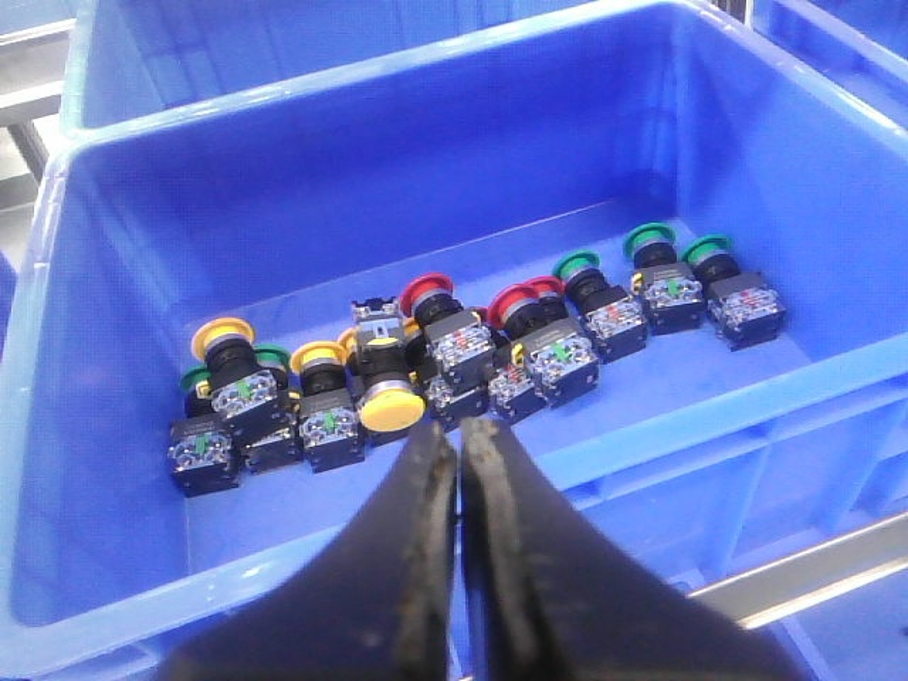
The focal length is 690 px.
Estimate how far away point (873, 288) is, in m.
0.372
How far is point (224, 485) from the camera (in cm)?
42.3
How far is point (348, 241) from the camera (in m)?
0.525
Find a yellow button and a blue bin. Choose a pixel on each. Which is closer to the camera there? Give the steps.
Yellow button: pixel (395, 407), depth: about 40.0 cm
Blue bin: pixel (474, 156), depth: about 50.7 cm
Compare the depths: 40.0 < 50.7
Closer to the camera: yellow button
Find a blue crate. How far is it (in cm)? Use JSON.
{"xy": [146, 57], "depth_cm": 68.9}
